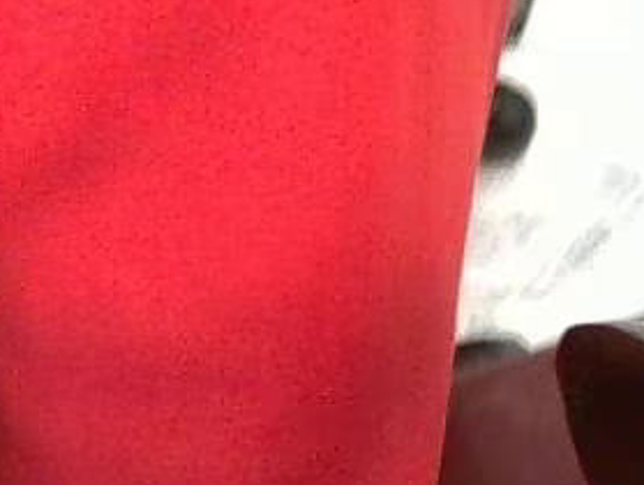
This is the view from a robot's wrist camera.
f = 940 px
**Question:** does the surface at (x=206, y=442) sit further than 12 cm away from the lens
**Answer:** No.

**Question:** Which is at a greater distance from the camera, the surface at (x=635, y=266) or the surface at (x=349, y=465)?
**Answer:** The surface at (x=635, y=266).

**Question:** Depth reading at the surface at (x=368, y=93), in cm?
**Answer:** 9.8 cm.

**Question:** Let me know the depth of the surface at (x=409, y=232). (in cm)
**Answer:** 10.5 cm.

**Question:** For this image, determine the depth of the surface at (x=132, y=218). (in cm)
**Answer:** 9.1 cm.

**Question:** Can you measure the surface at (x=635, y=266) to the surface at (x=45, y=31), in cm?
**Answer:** 65.7 cm.

